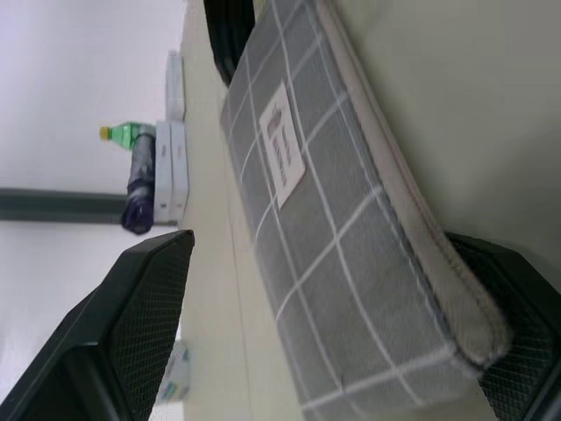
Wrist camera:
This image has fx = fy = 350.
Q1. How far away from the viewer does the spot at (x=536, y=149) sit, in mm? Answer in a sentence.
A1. In camera coordinates, the spot at (x=536, y=149) has a depth of 82 mm.

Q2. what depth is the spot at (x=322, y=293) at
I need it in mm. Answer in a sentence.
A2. By my estimate, the spot at (x=322, y=293) is 134 mm from the camera.

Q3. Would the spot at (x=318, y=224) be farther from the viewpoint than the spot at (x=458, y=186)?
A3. Yep.

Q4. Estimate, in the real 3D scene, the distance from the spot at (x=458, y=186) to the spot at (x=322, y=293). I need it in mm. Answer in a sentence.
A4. A string stretched from the spot at (x=458, y=186) to the spot at (x=322, y=293) would measure 64 mm.

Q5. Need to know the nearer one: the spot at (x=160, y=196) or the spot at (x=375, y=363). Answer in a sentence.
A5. Between the spot at (x=375, y=363) and the spot at (x=160, y=196), the nearer to the camera turns out to be the spot at (x=375, y=363).

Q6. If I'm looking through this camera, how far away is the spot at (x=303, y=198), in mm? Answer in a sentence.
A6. The spot at (x=303, y=198) has a depth from the camera of 150 mm.

